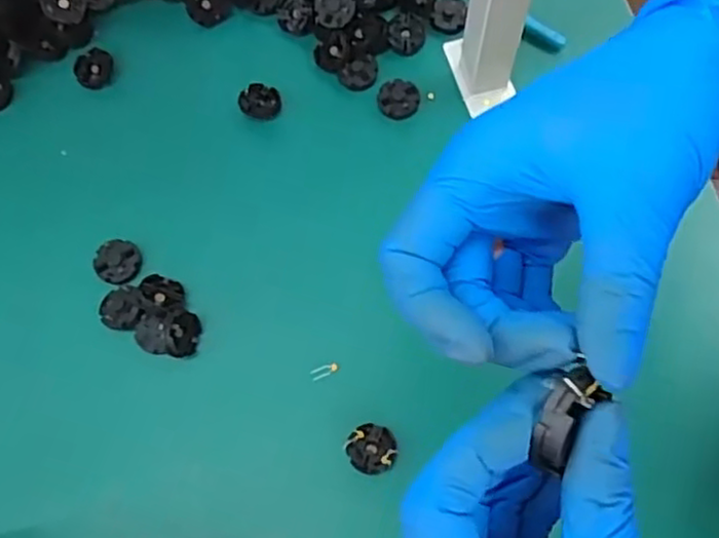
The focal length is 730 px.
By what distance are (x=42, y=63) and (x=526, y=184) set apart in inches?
19.41

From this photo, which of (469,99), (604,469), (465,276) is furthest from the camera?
(469,99)

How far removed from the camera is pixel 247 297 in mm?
535

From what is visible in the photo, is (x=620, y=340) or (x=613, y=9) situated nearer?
(x=620, y=340)

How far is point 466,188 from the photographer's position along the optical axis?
0.21 metres

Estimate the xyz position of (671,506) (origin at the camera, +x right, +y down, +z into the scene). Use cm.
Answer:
(21.2, 16.2, 49.6)

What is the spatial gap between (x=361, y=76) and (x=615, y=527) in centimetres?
43.5

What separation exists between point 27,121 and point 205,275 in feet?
0.62

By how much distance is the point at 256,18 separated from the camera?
1.942 feet

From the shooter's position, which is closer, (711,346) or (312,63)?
(711,346)

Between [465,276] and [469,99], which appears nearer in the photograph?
[465,276]

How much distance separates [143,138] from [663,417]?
1.416 ft

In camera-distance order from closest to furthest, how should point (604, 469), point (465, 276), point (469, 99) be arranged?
point (604, 469), point (465, 276), point (469, 99)

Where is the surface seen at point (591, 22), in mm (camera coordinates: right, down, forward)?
(199, -212, 626)

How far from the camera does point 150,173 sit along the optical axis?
548mm

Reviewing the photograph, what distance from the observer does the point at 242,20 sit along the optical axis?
1.944 ft

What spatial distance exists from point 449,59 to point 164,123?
0.23 meters

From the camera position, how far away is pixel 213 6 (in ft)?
1.91

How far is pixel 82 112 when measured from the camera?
56.5 centimetres

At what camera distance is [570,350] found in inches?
8.05

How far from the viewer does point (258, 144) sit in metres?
0.56

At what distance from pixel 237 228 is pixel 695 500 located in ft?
1.23

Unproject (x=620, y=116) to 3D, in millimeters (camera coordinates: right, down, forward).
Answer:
(74, -43, 208)
